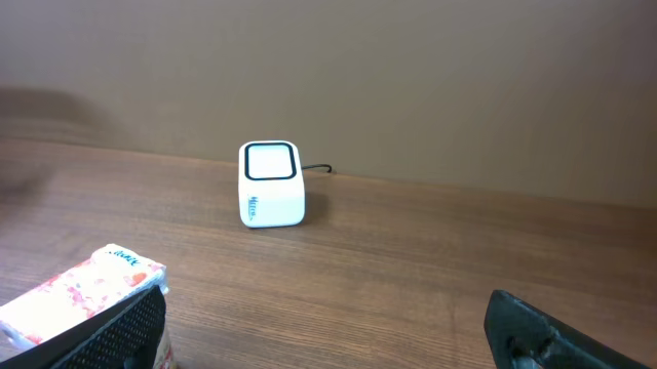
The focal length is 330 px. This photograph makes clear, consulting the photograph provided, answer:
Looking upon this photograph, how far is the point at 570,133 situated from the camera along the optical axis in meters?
0.53

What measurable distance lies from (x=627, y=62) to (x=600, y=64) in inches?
1.33

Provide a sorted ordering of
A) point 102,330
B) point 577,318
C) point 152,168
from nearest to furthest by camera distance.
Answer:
point 102,330 → point 577,318 → point 152,168

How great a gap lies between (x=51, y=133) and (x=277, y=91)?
1.816 feet

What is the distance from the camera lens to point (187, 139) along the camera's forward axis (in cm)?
68.1

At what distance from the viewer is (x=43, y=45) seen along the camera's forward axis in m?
0.65

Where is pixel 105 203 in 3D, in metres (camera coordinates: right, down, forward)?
(-0.340, 0.031, 0.510)

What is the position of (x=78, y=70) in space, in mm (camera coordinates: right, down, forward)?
(-495, -227, 662)

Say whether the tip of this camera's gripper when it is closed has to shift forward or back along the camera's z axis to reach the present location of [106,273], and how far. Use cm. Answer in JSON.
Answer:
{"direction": "forward", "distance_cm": 11.5}

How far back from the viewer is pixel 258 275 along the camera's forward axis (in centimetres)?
37.7

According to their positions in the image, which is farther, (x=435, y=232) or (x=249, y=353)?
(x=435, y=232)

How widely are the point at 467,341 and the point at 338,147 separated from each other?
1.303ft

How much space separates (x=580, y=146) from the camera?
1.752 ft

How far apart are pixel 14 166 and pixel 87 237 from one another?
1.162 feet

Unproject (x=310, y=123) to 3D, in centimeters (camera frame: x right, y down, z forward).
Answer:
(-2.7, -11.0, 61.2)

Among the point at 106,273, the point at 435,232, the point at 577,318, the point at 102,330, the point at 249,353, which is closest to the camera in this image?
the point at 102,330

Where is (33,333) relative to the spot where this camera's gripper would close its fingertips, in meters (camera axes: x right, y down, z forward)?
(-0.155, 0.045, 0.081)

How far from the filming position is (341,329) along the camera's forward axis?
1.027 ft

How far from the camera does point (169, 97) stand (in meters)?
0.65

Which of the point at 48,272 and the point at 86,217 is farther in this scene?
the point at 86,217

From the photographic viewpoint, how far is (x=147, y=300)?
0.09 metres

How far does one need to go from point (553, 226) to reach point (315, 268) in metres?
0.37

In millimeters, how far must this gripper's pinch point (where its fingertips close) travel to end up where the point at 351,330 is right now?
242

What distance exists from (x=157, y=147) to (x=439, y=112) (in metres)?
0.57

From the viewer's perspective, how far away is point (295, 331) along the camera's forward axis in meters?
0.31

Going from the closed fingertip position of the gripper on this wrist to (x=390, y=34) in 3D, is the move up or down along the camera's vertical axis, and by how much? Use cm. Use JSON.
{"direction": "up", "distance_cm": 26.9}

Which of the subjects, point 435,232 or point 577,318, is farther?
point 435,232
